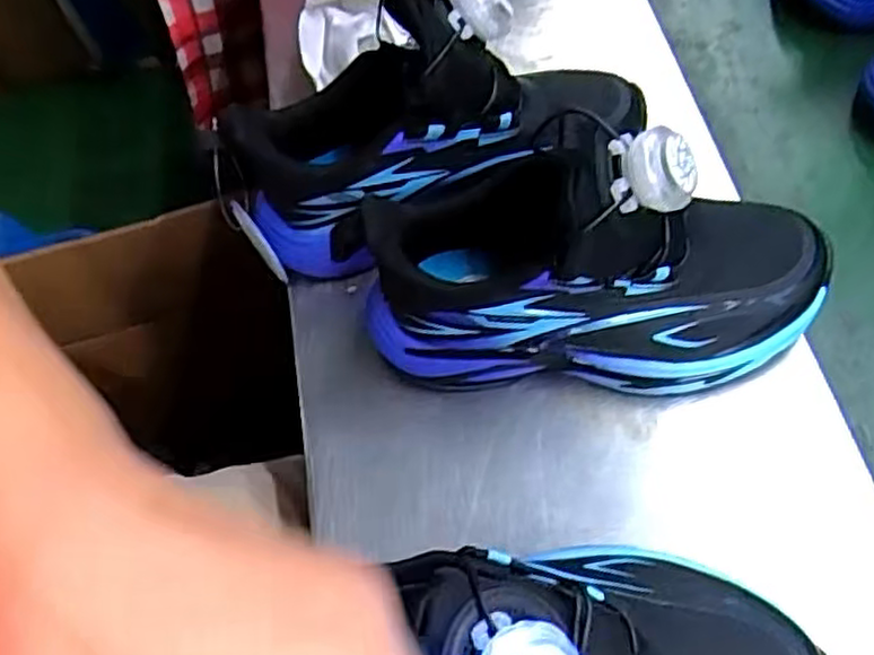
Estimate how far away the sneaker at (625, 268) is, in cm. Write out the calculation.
Edges: (367, 245), (832, 259)
True size across the view ≈ 19.5 cm
Size in pixels = √((832 − 367)² + (259 − 245)²) = 465 px
Focal length ≈ 800 px
Depth = focal length × true size / size in pixels = 800 × 19.5 / 465 = 33.5 cm
